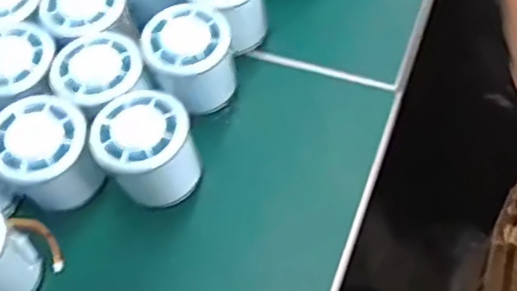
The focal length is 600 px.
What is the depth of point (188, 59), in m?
0.40
